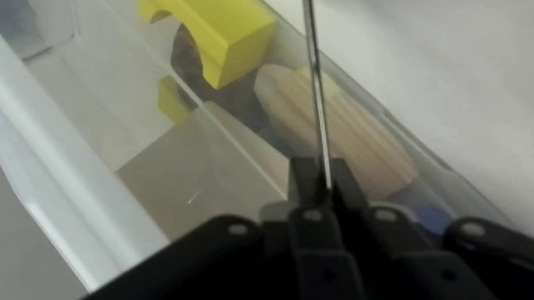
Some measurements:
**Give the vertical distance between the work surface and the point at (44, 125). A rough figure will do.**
12 cm.

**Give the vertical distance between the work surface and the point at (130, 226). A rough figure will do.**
12 cm.

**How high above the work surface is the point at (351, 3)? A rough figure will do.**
0 cm.

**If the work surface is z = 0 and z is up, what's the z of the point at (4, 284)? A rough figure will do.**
16 cm.

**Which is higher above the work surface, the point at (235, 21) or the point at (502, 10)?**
The point at (235, 21).

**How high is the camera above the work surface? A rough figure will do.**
14 cm.

